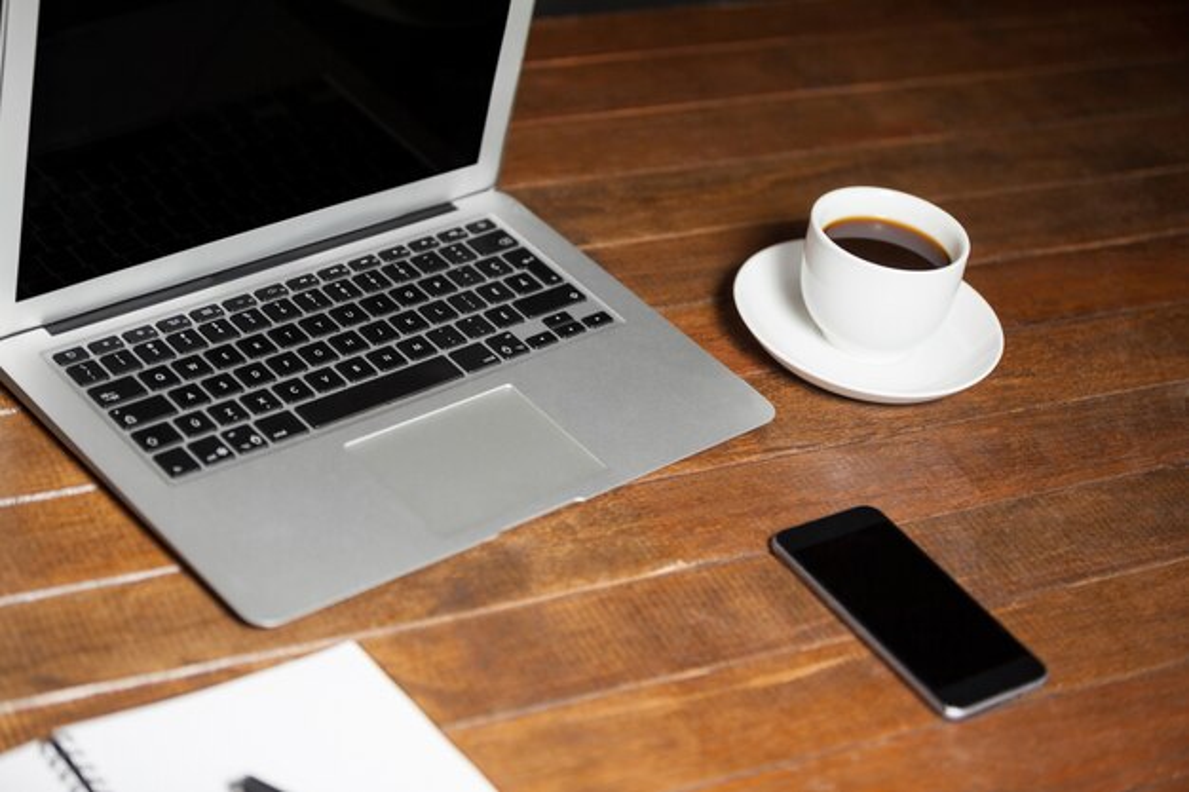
**The white coffee cup — how wide is it in reality?**
0.3 ft

**Actual length of the white saucer, please.**
0.5 ft

**What does the smartphone measure lengthwise?**
0.4 ft

**Measure the keyboard key @ 378,392 for me, longest side.**
0.3 ft

**Can you estimate how long the laptop keyboard is?**
0.8 ft

**How far away does the white coffee cup sit from the point where this was shot?**
4.4 ft

